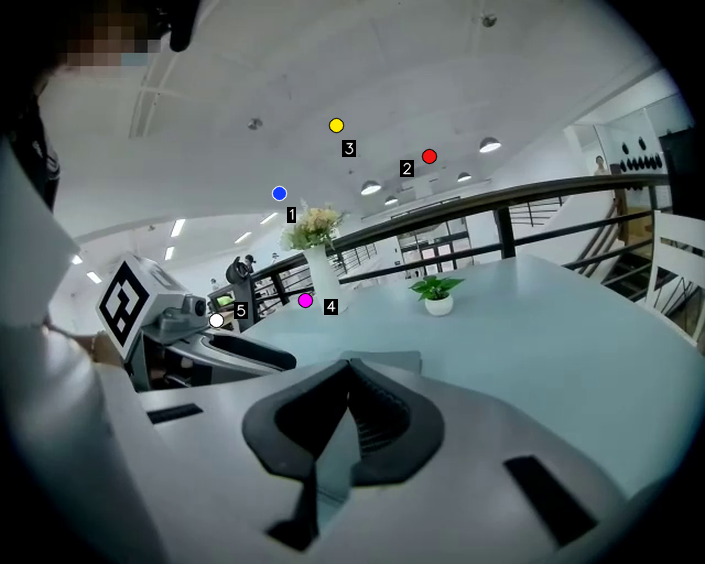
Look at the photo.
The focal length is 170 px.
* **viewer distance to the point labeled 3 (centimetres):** 268
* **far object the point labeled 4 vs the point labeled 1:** point labeled 1
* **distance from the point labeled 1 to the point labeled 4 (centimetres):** 323
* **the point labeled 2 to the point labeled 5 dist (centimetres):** 609
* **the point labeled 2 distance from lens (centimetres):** 410
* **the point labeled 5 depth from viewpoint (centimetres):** 129
